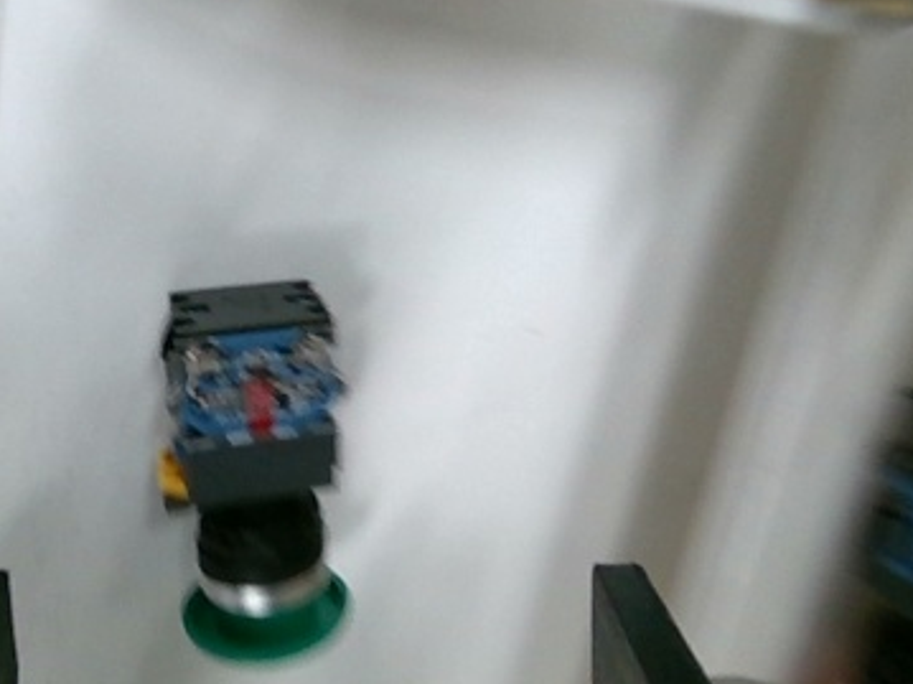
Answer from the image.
**Question:** What is the lateral distance, with direction, from the gripper tips to the button at (x=253, y=464)? Use cm.
**Answer:** Left by 1.7 centimetres.

**Question:** how far do the fingers have to go forward to get to the button at (x=253, y=464)
Use cm.
**Answer:** 7.9 centimetres.

